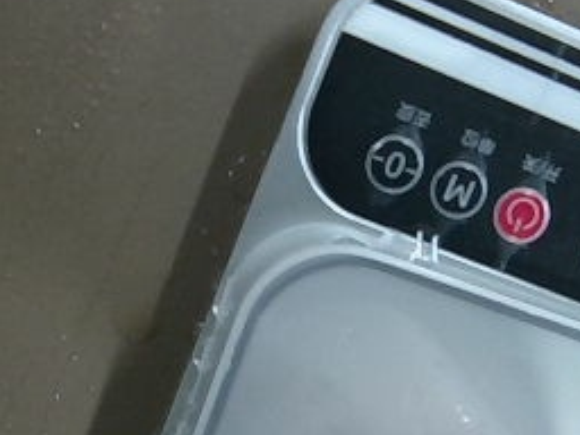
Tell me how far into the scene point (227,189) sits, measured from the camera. 23.1 cm.
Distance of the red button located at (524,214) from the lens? The depth is 21.9 cm.
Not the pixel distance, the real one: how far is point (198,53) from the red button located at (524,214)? Best guess: 7.7 cm.
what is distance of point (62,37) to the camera It's about 22.2 cm away.
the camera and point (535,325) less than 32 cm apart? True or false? True.
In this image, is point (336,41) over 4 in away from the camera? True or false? True.
